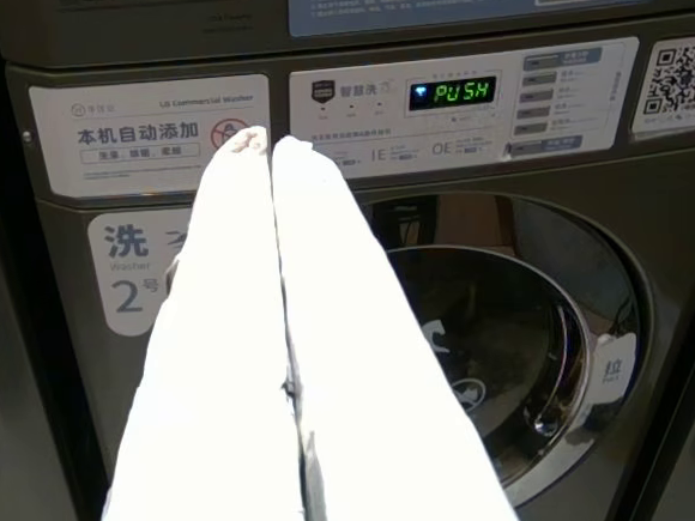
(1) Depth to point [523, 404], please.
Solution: 0.97 m.
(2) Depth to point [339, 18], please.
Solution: 0.60 m.
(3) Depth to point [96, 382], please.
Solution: 0.82 m.
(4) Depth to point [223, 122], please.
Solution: 0.63 m.
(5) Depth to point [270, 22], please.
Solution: 0.59 m.
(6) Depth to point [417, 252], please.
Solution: 0.79 m.
